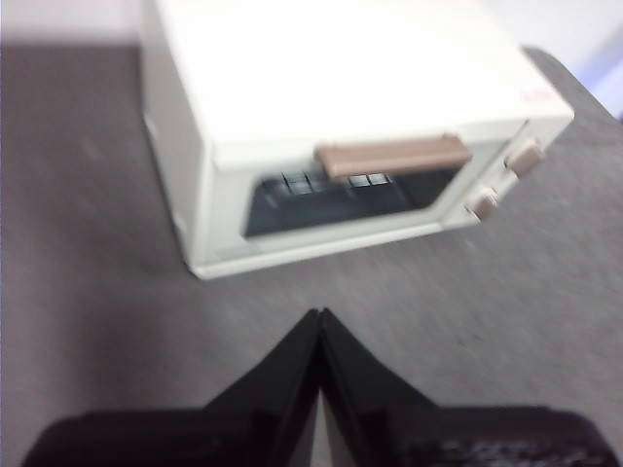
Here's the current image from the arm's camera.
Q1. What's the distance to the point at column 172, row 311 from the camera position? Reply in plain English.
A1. The estimated depth of the point at column 172, row 311 from the camera is 42.4 cm.

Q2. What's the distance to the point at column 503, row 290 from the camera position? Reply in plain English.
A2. The estimated depth of the point at column 503, row 290 from the camera is 55.2 cm.

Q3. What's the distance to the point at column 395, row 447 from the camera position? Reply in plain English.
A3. The estimated depth of the point at column 395, row 447 from the camera is 5.2 cm.

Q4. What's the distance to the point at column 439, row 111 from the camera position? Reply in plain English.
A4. The estimated depth of the point at column 439, row 111 from the camera is 36.9 cm.

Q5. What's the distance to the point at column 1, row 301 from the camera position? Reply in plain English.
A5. The estimated depth of the point at column 1, row 301 from the camera is 38.9 cm.

